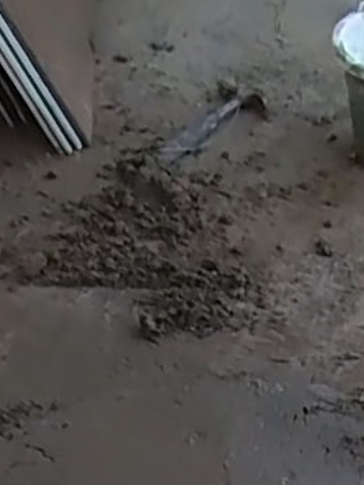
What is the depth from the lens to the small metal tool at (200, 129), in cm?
108.9
